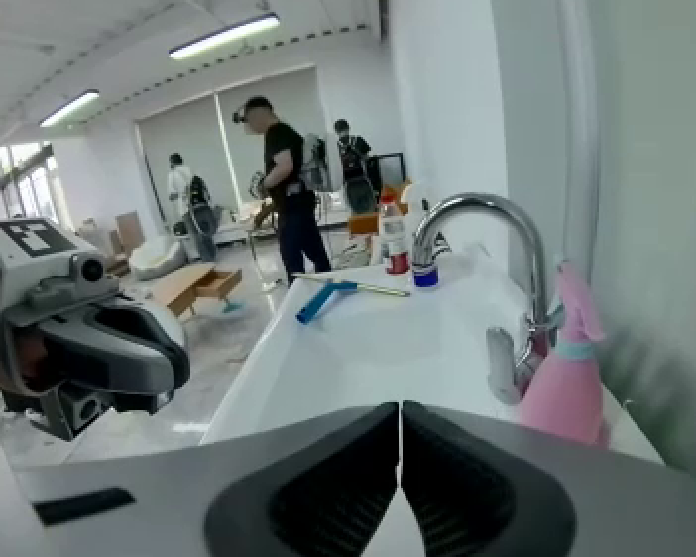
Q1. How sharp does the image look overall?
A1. The image looks rather soft and slightly blurry, with little fine detail in the background.

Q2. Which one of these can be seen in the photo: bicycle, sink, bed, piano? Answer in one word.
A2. Sink

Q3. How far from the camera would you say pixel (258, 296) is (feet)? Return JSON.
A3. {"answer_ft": 9.3}

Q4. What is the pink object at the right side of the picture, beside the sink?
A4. It is a pink spray bottle.

